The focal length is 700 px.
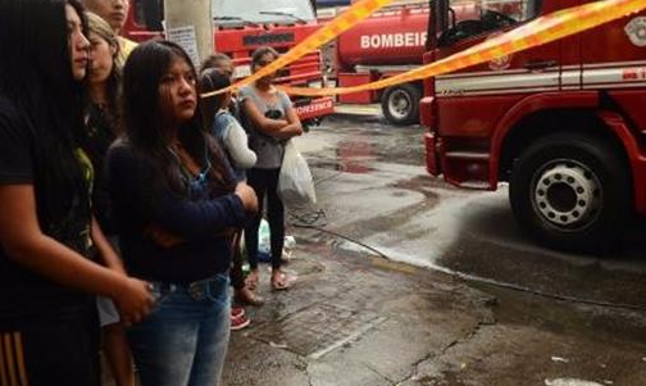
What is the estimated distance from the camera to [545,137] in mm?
5801

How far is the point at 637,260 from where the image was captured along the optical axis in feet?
18.2

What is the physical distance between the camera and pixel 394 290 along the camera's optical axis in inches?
196

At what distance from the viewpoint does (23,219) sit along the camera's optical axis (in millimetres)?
1664

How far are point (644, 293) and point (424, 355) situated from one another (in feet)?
6.34

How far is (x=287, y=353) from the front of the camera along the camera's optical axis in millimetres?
3949

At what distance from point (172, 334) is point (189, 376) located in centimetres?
21

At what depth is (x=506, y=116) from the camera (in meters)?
5.87

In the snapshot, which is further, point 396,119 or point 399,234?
point 396,119

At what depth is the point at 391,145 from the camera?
1235 cm

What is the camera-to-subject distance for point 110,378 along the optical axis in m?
3.70

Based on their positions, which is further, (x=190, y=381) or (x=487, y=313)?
(x=487, y=313)

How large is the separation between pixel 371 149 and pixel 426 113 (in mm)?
5377

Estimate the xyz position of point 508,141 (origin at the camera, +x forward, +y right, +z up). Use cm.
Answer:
(614, 164, 45)

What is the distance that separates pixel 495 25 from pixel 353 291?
272 centimetres

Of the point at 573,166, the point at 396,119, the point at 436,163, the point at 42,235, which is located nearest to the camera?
the point at 42,235

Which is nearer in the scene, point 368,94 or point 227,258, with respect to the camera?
point 227,258

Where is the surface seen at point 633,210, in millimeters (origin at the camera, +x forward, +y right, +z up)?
(5484, 2461, -142)

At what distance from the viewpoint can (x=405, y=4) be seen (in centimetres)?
1549

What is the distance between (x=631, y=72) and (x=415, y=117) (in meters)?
9.95

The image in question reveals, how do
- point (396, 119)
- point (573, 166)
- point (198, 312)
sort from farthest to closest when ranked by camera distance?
1. point (396, 119)
2. point (573, 166)
3. point (198, 312)

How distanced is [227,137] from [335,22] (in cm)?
174

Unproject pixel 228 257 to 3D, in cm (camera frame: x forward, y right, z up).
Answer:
(227, -30, -21)
